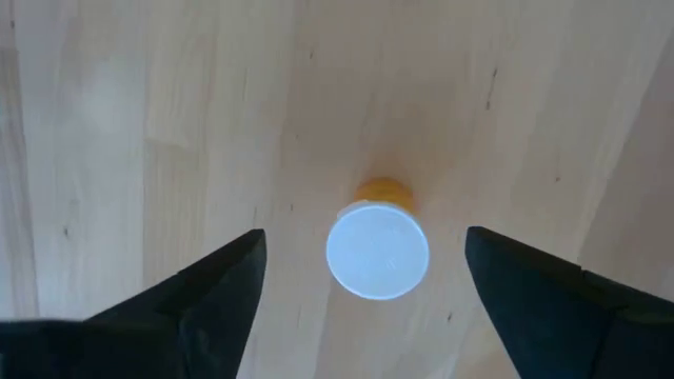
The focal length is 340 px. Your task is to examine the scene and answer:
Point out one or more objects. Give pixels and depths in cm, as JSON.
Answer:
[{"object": "orange bottle", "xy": [378, 244], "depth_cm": 14.9}]

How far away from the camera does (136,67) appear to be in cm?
21.7

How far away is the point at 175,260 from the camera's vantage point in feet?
0.810

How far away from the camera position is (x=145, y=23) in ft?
0.686

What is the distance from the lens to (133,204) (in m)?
0.242

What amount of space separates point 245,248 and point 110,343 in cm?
4.7

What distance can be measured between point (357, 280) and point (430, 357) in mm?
120

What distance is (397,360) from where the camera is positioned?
23.6 centimetres

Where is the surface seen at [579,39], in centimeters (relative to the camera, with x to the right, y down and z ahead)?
(12.6, -7.6, 17.3)

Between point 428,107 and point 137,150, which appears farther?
point 137,150

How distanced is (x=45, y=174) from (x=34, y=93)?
0.058m

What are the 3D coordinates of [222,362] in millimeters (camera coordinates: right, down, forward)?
(-25, 39, 75)

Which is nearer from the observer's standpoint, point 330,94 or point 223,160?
point 330,94

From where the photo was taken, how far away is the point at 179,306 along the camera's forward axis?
0.199ft

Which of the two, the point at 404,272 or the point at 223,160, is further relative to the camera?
the point at 223,160

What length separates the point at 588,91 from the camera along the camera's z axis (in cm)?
17.8

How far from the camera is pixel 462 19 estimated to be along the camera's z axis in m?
0.180

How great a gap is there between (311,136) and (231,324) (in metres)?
0.145
